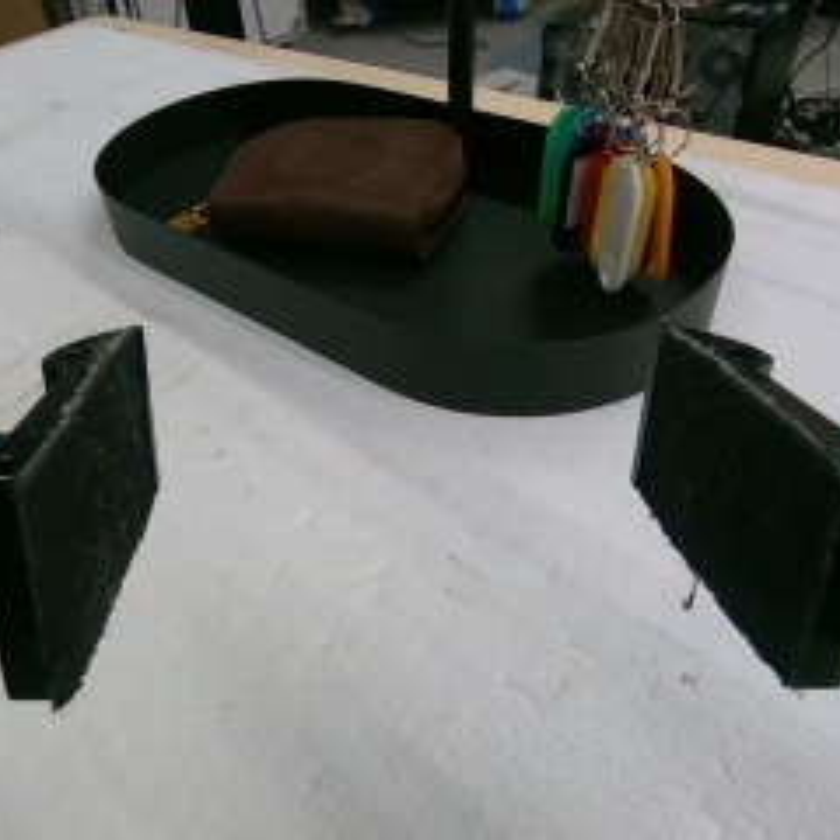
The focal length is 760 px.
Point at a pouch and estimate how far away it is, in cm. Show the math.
Location: (348, 187)
Edge pixels: (223, 172), (461, 190)
Apparent size = √((461 − 223)² + (190 − 172)²) = 239 px
Real size ≈ 10.8 cm
Depth = focal length × real size ÷ apparent size = 760 × 10.8 ÷ 239 = 34.3 cm
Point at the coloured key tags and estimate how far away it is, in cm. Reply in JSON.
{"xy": [610, 194], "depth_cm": 26.0}
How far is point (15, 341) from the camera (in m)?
0.310
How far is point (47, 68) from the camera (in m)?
0.585
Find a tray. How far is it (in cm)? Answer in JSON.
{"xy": [505, 369], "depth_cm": 23.5}
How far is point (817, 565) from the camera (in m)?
0.075
